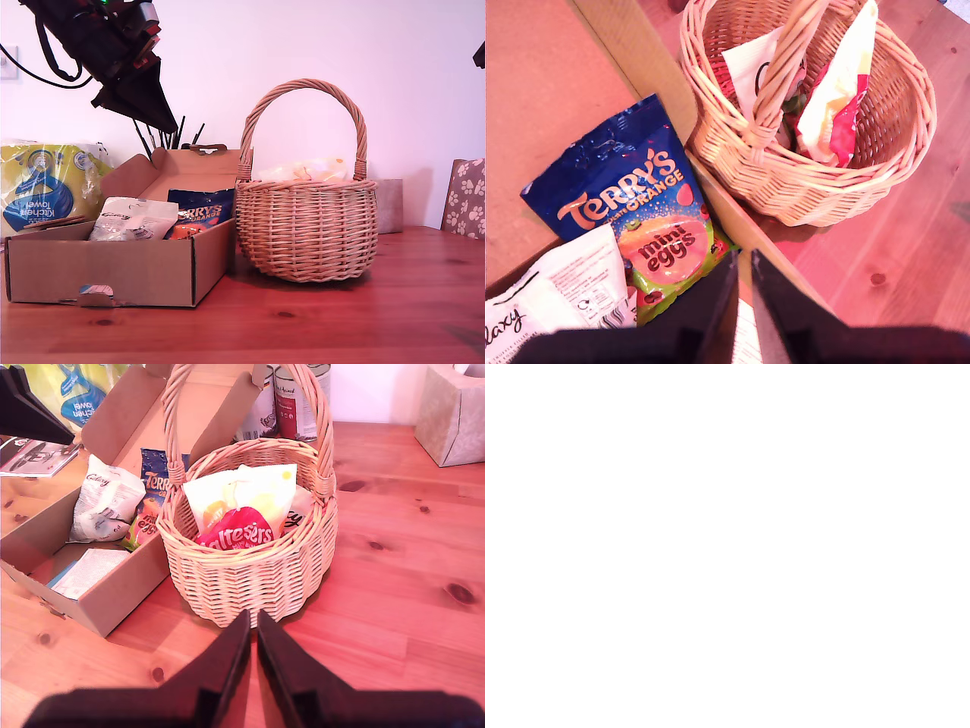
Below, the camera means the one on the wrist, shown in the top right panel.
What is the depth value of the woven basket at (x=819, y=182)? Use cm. Depth: 23.0 centimetres.
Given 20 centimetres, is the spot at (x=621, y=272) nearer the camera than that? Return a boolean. false
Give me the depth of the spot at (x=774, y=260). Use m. It's 0.262 metres away.
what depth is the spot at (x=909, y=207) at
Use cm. The camera is 37.5 centimetres from the spot at (x=909, y=207).
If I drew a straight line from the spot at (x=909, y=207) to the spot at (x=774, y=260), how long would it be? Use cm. Just about 19.9 centimetres.
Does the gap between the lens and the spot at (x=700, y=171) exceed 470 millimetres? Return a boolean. false
